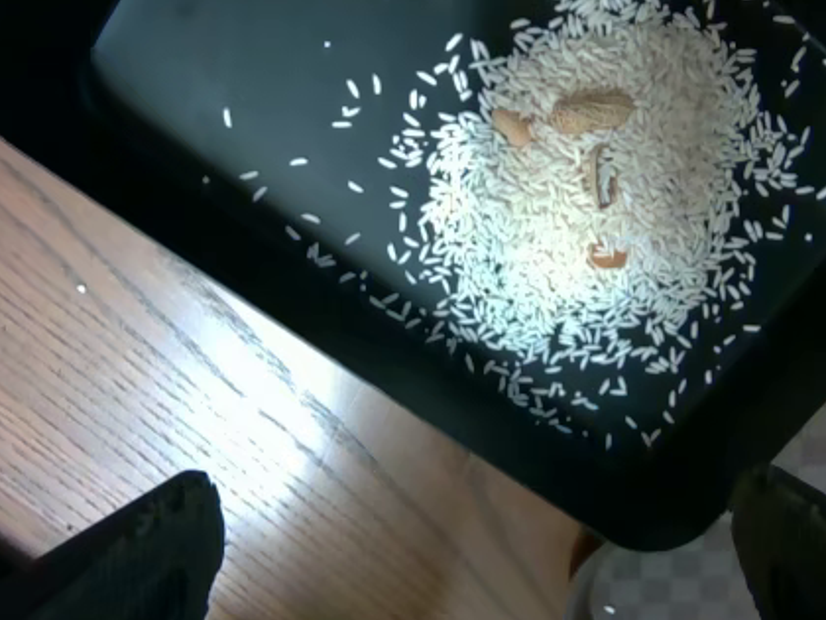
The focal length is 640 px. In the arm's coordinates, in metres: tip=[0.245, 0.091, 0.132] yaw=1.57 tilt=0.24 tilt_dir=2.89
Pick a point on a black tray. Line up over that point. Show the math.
Black tray: pixel (646, 498)
Going straight down, the gripper lands at: (448, 283)
Offset right in the picture ≈ 0.074 m
Offset up in the picture ≈ -0.082 m
Picture right, in the arm's axes = (cos(yaw), sin(yaw)) = (cos(1.57), sin(1.57)) = (0.001, 1.000)
Picture up, in the arm's axes = (-sin(yaw), cos(yaw)) = (-1.000, 0.001)
Move = offset right × picture right + offset up × picture up = 0.074 × (0.001, 1.000) + (-0.082) × (-1.000, 0.001) = (0.082, 0.074) m
New position = tip + move = (0.245, 0.091) + (0.082, 0.074) = (0.327, 0.165) m
Distance to move = √(0.082² + 0.074²) = 0.110 m
Lined up to begin with (within 0.02 m)? 0.110 ≥ 0.02, so no
